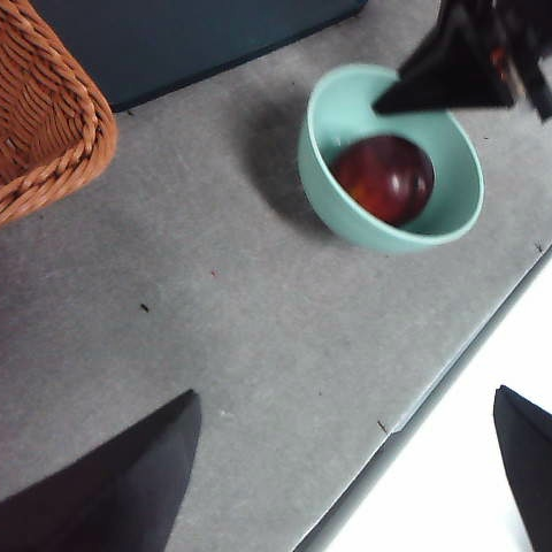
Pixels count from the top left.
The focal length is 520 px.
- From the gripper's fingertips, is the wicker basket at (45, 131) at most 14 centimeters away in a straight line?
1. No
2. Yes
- 1.
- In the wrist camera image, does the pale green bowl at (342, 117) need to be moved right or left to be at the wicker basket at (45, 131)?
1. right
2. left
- 2.
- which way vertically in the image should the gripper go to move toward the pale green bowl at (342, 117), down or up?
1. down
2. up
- 2.
